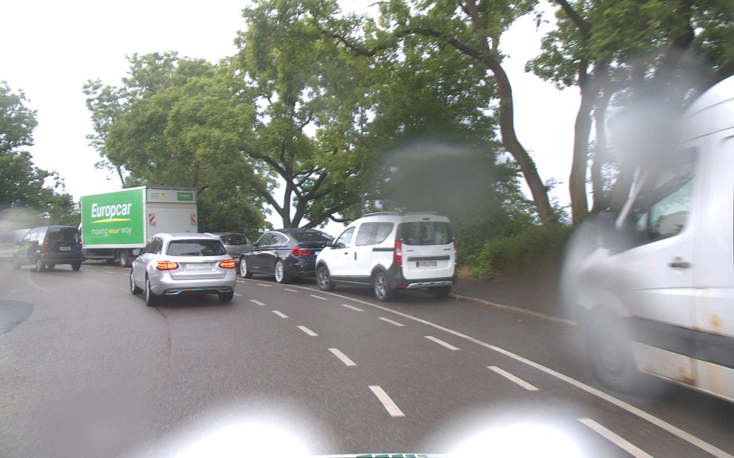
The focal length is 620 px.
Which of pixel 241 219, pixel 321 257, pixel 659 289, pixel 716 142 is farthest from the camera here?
pixel 241 219

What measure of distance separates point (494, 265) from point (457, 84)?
5808mm

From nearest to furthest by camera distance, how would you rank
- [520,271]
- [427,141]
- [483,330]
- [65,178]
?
1. [483,330]
2. [520,271]
3. [427,141]
4. [65,178]

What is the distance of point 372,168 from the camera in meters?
24.2

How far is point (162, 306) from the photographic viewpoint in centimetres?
1207

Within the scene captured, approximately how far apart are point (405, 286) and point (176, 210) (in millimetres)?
17788

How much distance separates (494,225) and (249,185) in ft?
51.1

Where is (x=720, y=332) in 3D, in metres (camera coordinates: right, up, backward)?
(2.50, -0.74, -4.46)

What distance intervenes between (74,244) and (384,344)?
21049mm

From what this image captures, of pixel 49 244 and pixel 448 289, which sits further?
pixel 49 244

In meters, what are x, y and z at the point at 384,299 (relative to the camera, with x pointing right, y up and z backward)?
(0.23, -1.49, -13.00)

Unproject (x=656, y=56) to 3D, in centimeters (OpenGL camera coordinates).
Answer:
(379, 215, -825)

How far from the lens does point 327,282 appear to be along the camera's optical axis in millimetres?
15503

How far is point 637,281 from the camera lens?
17.8 ft

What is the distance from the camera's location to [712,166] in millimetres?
4530

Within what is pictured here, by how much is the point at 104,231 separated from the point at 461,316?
22.9 meters

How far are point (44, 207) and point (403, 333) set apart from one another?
3862 cm

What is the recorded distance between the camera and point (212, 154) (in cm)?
2249

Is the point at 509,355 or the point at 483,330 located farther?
the point at 483,330

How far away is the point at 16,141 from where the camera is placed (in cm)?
4502

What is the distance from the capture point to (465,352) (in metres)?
7.81

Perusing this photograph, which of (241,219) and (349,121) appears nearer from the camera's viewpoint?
(349,121)

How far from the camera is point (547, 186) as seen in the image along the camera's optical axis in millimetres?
15652
